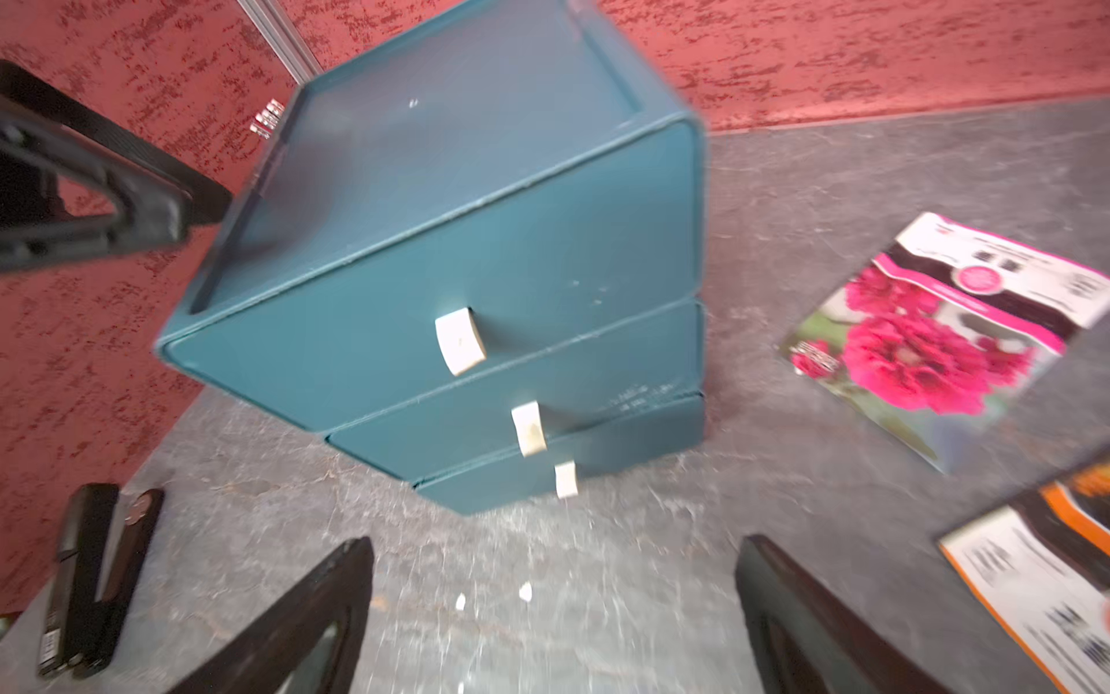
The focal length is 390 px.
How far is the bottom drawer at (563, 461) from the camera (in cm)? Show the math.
True size ≈ 18.4 cm
Endpoints: (435, 501), (703, 419)
Size in pixels = √((703 − 435)² + (501 − 419)²) = 280 px
Depth = focal length × true size ÷ size in pixels = 390 × 18.4 ÷ 280 = 25.6 cm
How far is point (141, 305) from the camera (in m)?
0.505
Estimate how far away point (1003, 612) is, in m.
0.190
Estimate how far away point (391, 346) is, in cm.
15.2
